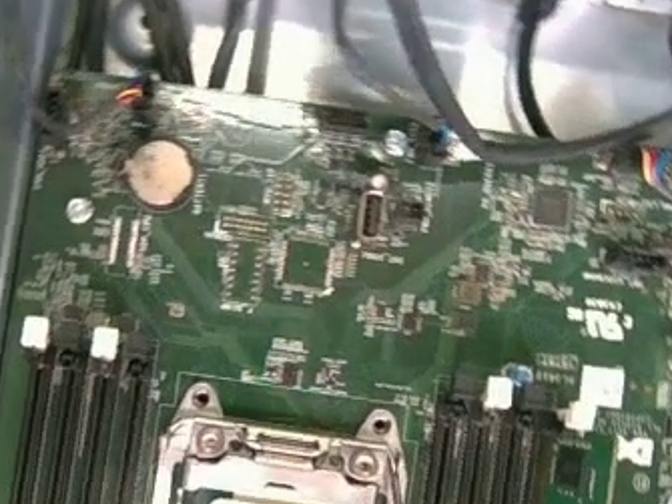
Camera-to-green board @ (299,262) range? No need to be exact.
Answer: 248 millimeters.
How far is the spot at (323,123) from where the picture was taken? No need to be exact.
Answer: 256 millimeters.
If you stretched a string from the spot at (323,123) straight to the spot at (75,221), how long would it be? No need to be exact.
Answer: 83 millimeters.
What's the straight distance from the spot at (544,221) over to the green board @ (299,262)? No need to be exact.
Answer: 78 millimeters.
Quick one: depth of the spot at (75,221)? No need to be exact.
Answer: 241 millimeters.
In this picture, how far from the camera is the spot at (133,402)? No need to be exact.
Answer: 233 millimeters.
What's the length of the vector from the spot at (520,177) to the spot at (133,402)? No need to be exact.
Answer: 139 millimeters.
